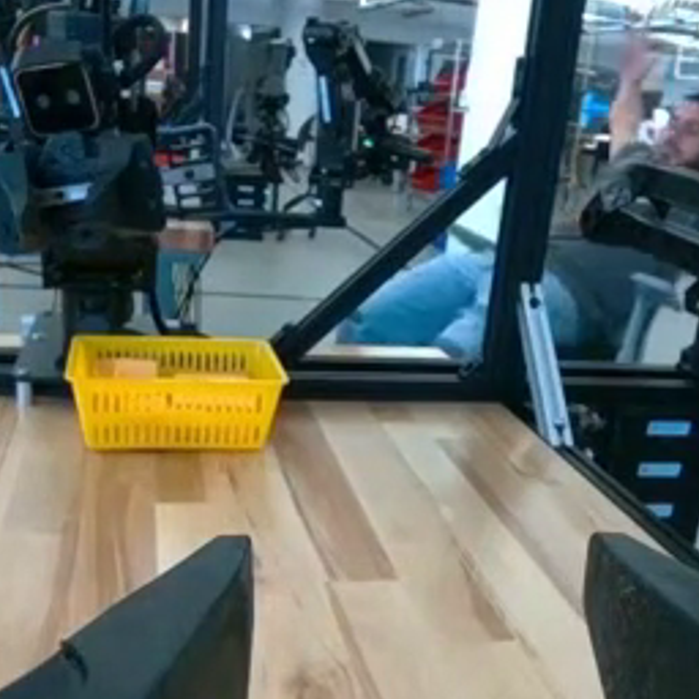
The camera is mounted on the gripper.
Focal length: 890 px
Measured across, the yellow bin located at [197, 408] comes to 14 cm.
